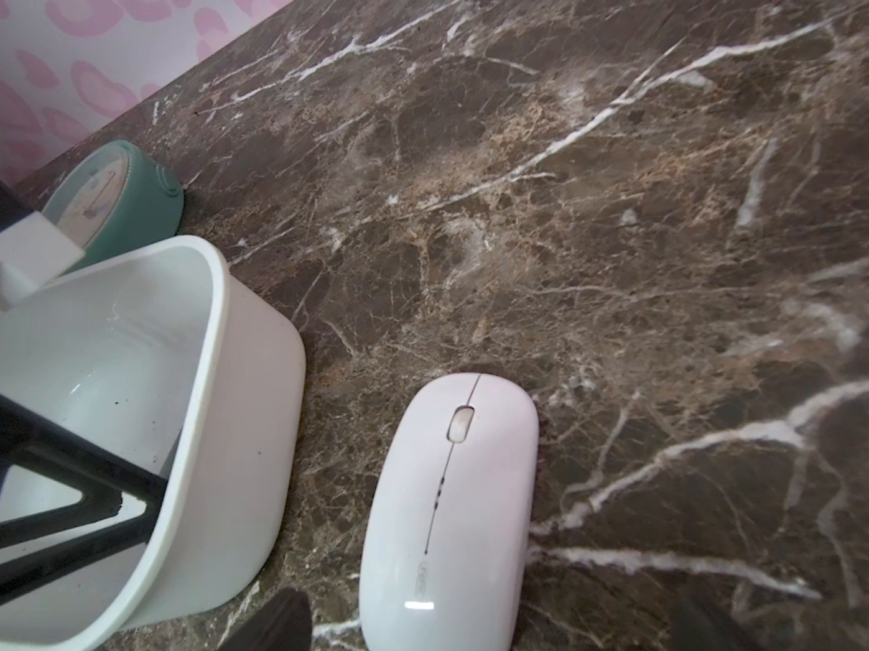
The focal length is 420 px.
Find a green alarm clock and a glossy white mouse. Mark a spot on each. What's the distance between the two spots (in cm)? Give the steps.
Green alarm clock: pixel (115, 206), depth ≈ 30.6 cm
Glossy white mouse: pixel (451, 511), depth ≈ 14.4 cm
Gap in the image plane ≈ 30.3 cm
Depth gap = 30.6 - 14.4 = 16.2 cm
Total distance = sqrt(gap in the image plane^2 + depth gap^2) = sqrt(30.3^2 + 16.2^2) = 34.4 cm
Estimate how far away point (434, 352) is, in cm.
20.6
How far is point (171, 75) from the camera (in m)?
0.480
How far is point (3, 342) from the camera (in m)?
0.262
